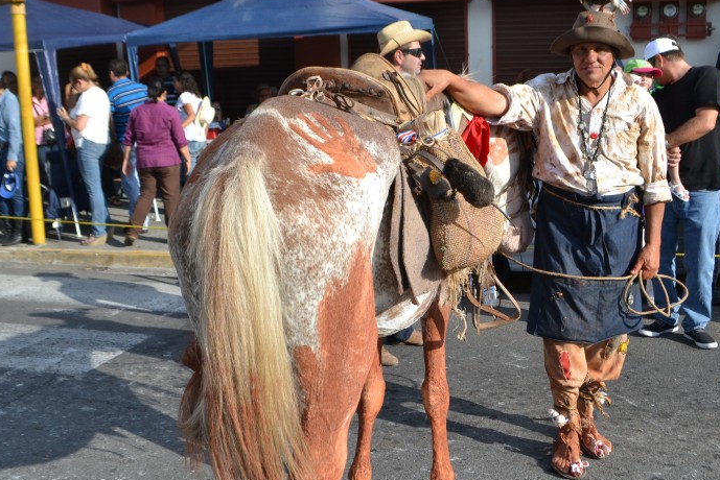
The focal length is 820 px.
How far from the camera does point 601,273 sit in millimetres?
3580

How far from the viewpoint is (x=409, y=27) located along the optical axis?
469 cm

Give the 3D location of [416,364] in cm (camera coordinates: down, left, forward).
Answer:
(79, -36, 520)

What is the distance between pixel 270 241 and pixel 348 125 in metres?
0.63

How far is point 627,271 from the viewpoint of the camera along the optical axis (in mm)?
3647

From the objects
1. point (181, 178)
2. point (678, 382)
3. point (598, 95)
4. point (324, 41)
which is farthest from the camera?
point (324, 41)

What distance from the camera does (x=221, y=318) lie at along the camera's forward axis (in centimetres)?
204

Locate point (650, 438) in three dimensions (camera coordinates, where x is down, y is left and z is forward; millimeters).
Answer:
(965, -1411, 3993)

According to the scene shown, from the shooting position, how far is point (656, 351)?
524cm

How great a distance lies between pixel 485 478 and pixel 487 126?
157 cm

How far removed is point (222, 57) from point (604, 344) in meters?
10.0

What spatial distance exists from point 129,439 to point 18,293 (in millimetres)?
3388

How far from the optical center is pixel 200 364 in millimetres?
2549

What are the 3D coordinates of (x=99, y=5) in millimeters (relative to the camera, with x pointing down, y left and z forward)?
(-3663, 4059, 12771)

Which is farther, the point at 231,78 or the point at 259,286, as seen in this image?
the point at 231,78

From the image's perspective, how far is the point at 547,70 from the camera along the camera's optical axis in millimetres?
10809

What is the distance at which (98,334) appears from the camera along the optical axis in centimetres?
584

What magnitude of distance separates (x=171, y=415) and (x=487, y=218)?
225 centimetres

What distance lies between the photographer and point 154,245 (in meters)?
8.73

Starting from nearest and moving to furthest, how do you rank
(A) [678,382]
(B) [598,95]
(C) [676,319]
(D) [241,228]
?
1. (D) [241,228]
2. (B) [598,95]
3. (A) [678,382]
4. (C) [676,319]

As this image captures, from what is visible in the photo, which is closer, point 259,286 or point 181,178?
point 259,286

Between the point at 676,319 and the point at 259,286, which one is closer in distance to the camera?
the point at 259,286

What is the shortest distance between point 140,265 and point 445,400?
5.48 m
